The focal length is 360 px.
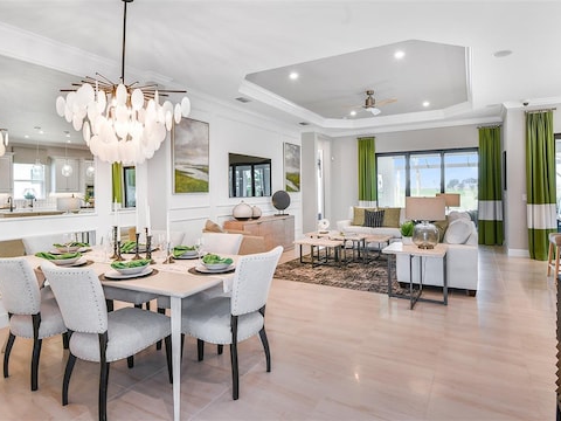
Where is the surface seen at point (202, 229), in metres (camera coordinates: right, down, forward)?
(-1.23, 0.31, 5.79)

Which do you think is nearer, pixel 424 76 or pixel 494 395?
pixel 494 395

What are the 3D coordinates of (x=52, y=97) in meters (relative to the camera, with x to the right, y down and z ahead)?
(-2.41, -1.19, 3.86)

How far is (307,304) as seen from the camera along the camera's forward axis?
13.0 feet

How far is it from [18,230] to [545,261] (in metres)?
7.48

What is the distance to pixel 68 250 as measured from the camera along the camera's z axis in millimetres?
2856

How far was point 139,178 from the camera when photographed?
16.5ft

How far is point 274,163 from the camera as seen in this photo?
307 inches

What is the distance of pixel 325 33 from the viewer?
3565mm

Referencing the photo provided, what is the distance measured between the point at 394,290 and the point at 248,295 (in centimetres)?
275

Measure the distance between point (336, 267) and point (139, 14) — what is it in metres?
4.22

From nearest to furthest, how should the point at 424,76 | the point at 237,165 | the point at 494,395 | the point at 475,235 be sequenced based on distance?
the point at 494,395, the point at 475,235, the point at 424,76, the point at 237,165

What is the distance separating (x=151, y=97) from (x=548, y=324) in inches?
168

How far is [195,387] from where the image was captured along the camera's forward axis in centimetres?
232

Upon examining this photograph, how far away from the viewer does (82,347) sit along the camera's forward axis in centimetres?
202

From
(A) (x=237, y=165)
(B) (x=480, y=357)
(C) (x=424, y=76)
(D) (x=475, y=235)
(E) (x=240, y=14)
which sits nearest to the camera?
(B) (x=480, y=357)

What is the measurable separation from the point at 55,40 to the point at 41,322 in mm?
2905

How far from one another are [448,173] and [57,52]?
26.0 ft

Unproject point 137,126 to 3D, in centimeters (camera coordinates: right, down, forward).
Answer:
(-119, -70, 305)

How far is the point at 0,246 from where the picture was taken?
3.45 metres

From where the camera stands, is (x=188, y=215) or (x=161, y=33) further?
(x=188, y=215)

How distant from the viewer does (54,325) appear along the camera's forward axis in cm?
235

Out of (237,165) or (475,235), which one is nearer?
(475,235)
